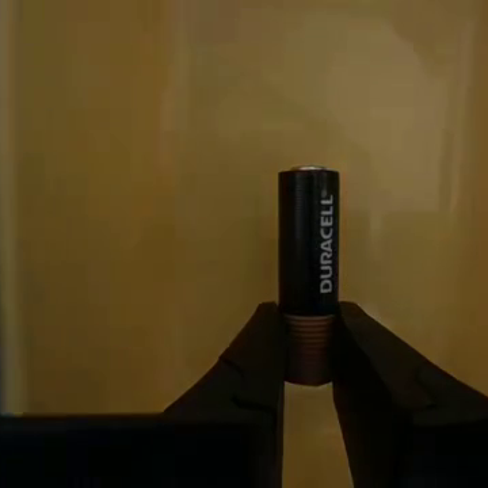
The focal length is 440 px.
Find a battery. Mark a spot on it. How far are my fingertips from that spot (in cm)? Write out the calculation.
Where the fingertips would meet: at (305, 325), depth ≈ 11.0 cm
Battery: at (308, 182), depth ≈ 9.1 cm
Forward = object depth - fingertip depth = 9.1 - 11.0 = -1.9 cm
Right of the fingertips ≈ -0.1 cm
Down from the fingertips ≈ -3.3 cm
Distance = √(forward² + right² + down²) = √((-1.9)² + (-0.1)² + (-3.3)²) = 3.8 cm
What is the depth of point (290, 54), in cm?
11.0
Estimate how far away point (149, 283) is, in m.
0.115
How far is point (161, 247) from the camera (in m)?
0.115
